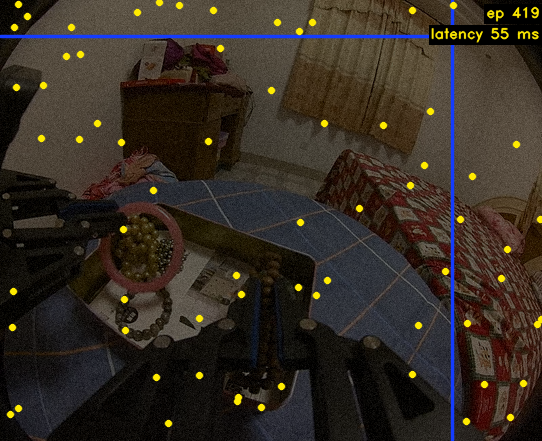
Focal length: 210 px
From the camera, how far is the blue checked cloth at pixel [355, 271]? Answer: roughly 271 mm
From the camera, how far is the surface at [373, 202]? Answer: roughly 740 mm
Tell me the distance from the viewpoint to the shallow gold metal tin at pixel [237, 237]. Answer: roughly 224 mm
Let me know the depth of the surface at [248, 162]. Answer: roughly 2271 mm
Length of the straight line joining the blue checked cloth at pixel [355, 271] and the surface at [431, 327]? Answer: roughly 147 mm
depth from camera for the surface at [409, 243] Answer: roughly 450 mm
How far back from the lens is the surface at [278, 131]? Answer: roughly 2047 mm
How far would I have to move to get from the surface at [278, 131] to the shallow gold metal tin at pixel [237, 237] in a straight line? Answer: roughly 2125 mm
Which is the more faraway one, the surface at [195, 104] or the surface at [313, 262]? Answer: the surface at [195, 104]
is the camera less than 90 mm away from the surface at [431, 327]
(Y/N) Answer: N
